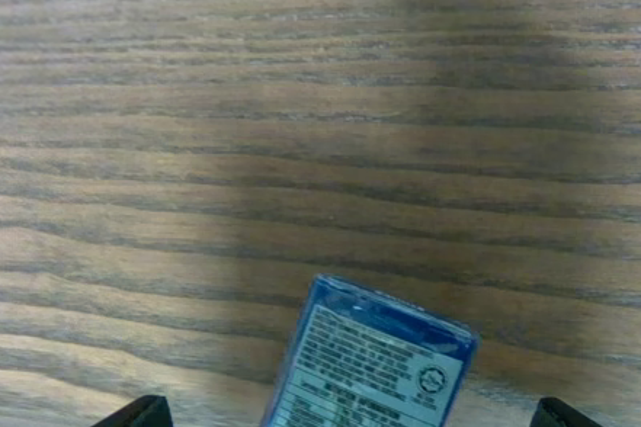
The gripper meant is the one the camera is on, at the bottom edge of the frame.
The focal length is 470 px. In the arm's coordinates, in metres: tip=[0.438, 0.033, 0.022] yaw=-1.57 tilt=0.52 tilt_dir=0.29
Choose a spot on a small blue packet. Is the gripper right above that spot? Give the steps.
Small blue packet: at (380, 355)
Spot straight below the gripper: (347, 413)
Error right in the picture: about 0.007 m
Error up in the picture: about 0.013 m
Picture right, in the arm's axes = (cos(yaw), sin(yaw)) = (cos(-1.57), sin(-1.57)) = (0.001, -1.000)
Picture up, in the arm's axes = (-sin(yaw), cos(yaw)) = (1.000, 0.001)
Move = error right * picture right + error up * picture up = 0.007 * (0.001, -1.000) + 0.013 * (1.000, 0.001) = (0.013, -0.007) m
Goal = tip + move = (0.438, 0.033) + (0.013, -0.007) = (0.451, 0.026) m
Length of the move = sqrt(0.013^2 + (-0.007)^2) = 0.015 m
Lined up (within 0.02 m)? 0.015 < 0.02, so yes
